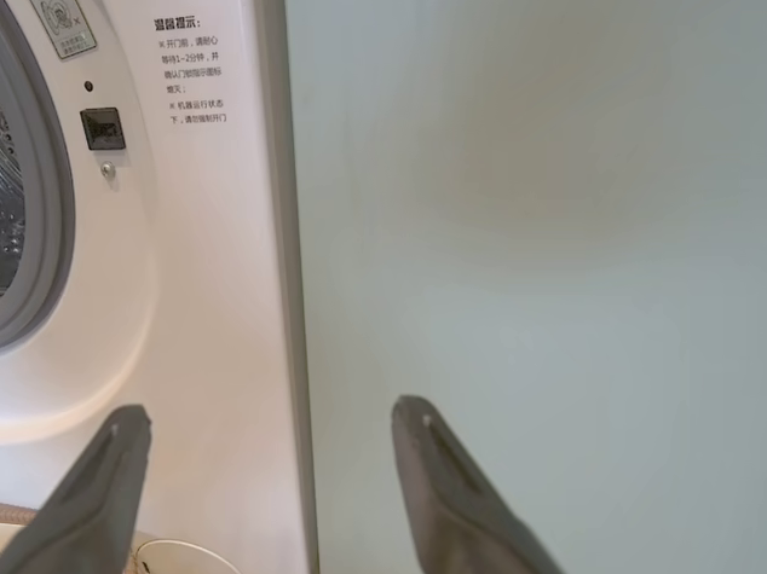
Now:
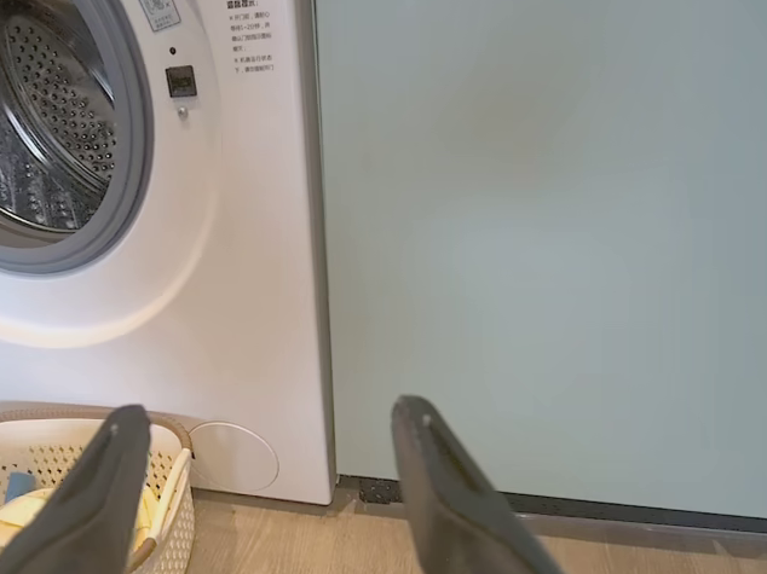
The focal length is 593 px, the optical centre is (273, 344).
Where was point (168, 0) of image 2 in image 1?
[77, 15]
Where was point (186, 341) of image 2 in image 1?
hidden
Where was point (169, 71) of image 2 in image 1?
[86, 115]
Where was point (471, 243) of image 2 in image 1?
[508, 364]
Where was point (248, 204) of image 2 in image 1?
[199, 296]
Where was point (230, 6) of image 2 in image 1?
[160, 27]
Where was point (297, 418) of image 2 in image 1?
[271, 546]
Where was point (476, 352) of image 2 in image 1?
[507, 494]
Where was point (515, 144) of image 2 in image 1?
[583, 237]
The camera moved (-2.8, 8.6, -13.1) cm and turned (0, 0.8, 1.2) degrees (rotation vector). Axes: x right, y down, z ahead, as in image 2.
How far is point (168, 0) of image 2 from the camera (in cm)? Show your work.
Same point in image 1: (77, 15)
Lens distortion: small
Corrected for the turn = (77, 15) rotated by (0, -0.8, -1.2) degrees = (61, 18)
Disparity in x = 61 - 168 = -107 px
Pixels from centre = 61 - 273 = -212 px
Depth = (focal length × move right - pixels from centre × move ahead) / disparity = (593 × (-2.8) - (-212) × (-13.1)) / (-107) = (-1660.4 - 2777.2) / (-107) = -4437.6 / (-107) = 41.5 cm
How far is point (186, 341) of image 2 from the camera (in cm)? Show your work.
Same point in image 1: hidden, so can't triangulate
Depth ≈ 57.6 cm
